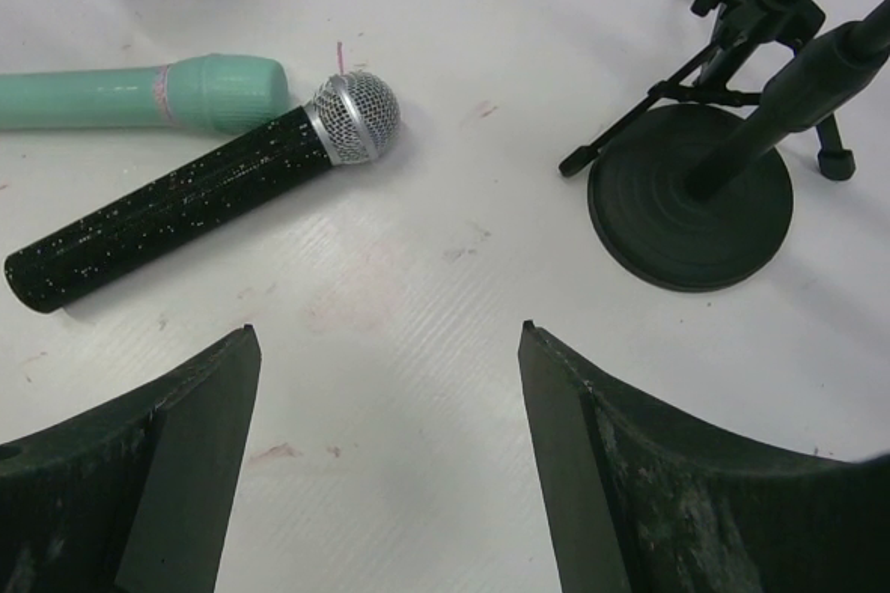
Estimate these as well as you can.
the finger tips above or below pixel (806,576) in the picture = above
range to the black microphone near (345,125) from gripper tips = 18.9cm
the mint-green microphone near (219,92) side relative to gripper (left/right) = left
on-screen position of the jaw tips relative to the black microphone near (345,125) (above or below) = below
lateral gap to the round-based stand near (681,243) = 15.2cm right
